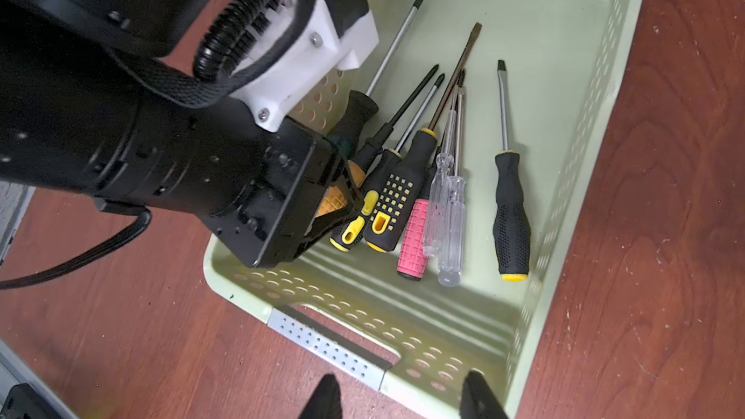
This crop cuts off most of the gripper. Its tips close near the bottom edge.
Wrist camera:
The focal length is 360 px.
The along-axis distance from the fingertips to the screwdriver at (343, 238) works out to 17.0 centimeters.
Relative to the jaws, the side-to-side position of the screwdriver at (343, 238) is 5.0 centimeters left.
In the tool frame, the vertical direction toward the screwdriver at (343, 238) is down.
